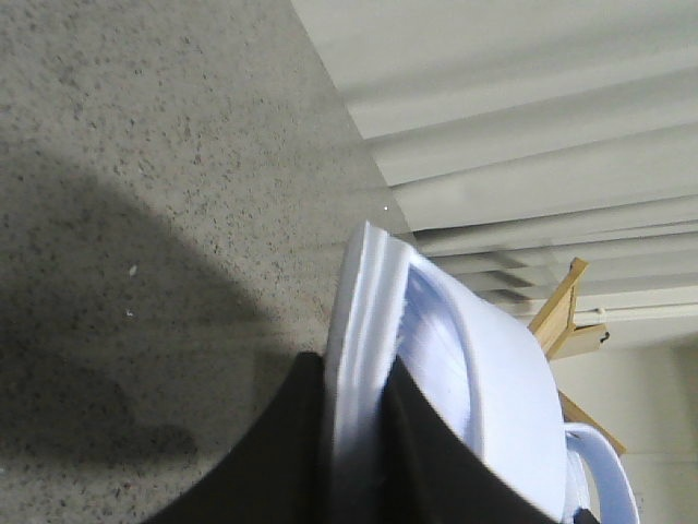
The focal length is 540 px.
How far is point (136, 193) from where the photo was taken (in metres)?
0.242

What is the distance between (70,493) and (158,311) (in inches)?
3.16

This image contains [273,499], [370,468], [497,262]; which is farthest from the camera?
[497,262]

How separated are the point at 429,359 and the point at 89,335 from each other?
0.130m

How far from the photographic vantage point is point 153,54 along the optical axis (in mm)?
265

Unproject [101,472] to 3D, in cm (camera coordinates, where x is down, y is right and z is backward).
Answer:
(8.7, -9.3, -20.5)

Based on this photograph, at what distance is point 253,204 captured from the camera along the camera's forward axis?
0.351 meters

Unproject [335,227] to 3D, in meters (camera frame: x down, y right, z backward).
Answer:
(-0.012, -0.014, -0.513)

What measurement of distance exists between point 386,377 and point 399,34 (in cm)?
49.2

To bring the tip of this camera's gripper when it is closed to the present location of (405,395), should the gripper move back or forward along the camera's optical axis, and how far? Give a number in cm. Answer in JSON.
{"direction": "back", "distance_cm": 2.3}

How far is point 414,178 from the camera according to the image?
754 millimetres

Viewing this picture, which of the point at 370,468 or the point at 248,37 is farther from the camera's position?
the point at 248,37

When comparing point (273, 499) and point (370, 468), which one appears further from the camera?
point (370, 468)

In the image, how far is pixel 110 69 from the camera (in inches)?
9.23

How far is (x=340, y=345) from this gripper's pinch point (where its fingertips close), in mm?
23

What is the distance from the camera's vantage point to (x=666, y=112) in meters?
0.626

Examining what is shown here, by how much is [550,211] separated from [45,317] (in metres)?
0.801

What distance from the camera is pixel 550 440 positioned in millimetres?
164

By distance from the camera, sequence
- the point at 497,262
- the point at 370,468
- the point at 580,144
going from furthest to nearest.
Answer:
the point at 497,262 → the point at 580,144 → the point at 370,468

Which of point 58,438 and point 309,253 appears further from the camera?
point 309,253

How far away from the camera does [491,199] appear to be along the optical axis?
81.0 centimetres

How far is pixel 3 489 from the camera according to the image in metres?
0.166

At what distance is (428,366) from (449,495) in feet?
0.315

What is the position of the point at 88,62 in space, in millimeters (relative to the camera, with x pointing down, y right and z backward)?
(-73, -107, -222)

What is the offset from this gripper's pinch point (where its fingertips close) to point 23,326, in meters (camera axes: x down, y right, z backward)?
(-0.005, -0.107, -0.063)

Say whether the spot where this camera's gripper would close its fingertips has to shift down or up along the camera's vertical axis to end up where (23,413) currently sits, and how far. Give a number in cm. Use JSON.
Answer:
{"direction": "down", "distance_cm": 2.3}

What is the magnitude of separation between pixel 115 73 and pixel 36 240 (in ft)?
0.290
